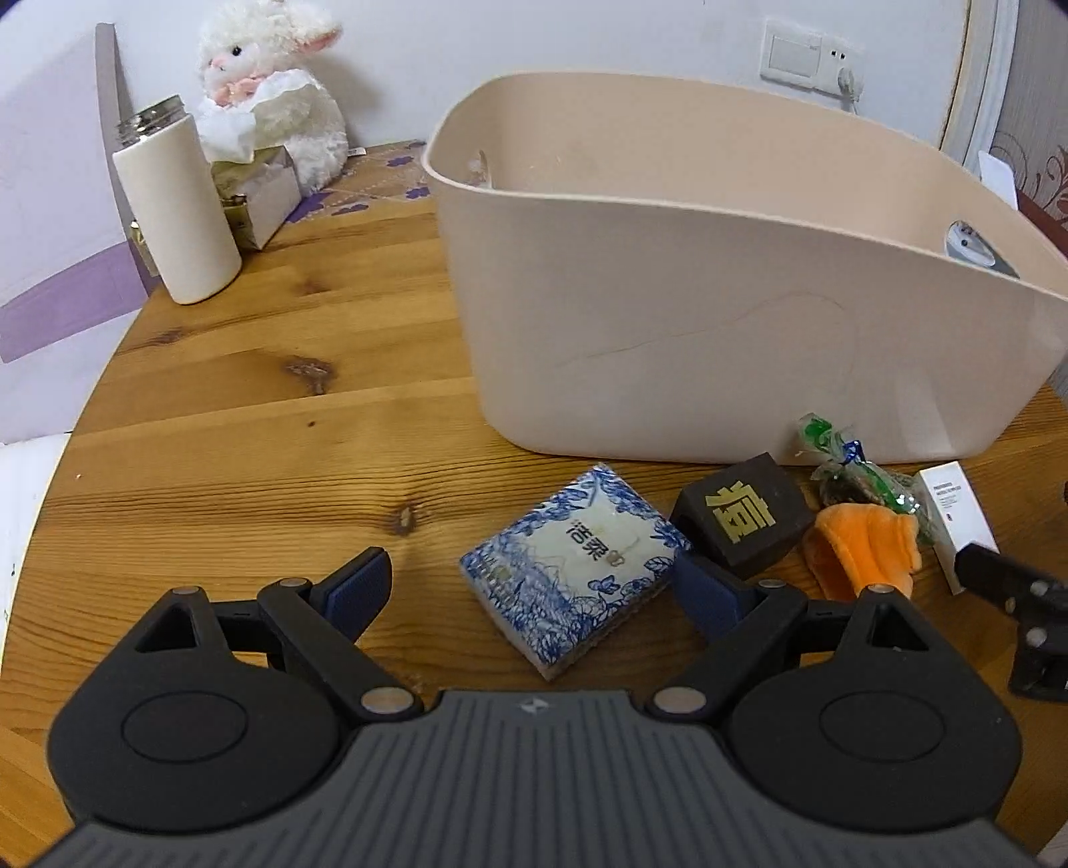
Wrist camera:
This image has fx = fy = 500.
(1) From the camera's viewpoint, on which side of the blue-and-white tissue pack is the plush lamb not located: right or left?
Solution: Right
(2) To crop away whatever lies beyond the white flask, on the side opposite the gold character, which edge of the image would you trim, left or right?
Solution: Left
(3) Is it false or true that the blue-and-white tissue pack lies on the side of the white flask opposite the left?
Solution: True
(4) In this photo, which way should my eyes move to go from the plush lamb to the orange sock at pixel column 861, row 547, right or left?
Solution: Right
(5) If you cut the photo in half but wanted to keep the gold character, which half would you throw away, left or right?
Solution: Left
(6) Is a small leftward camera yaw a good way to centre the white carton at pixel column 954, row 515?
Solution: No
